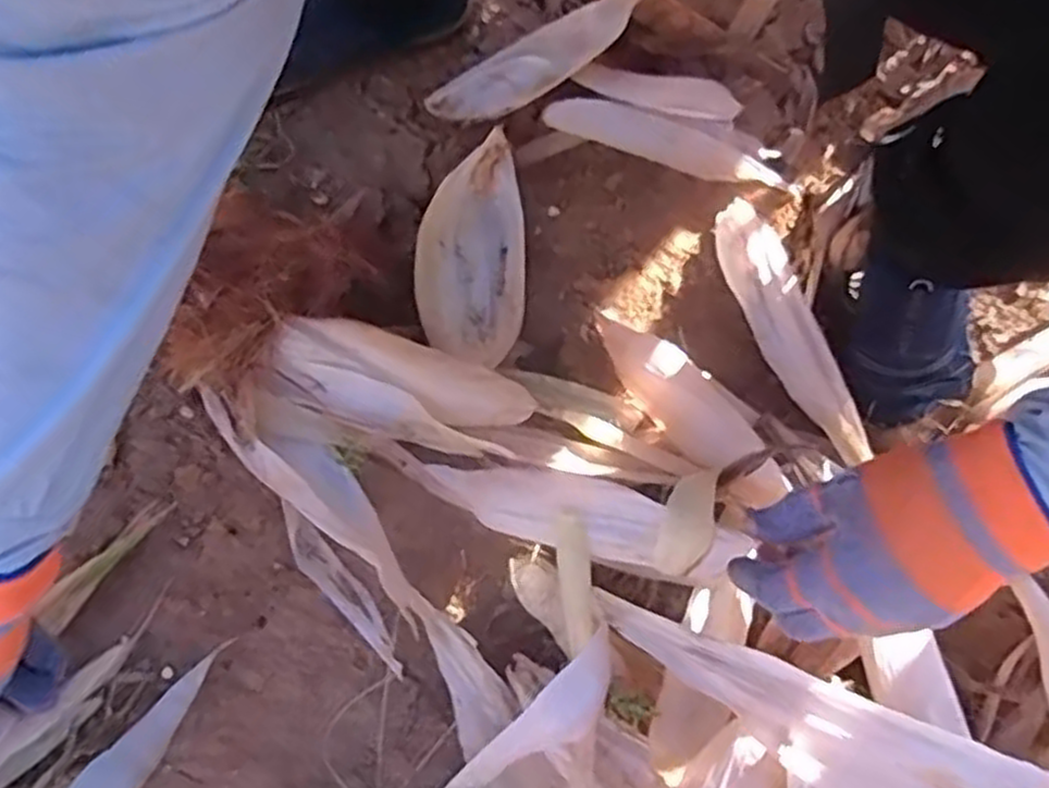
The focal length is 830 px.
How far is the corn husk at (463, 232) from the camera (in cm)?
62.7
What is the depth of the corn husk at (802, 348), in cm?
62.2
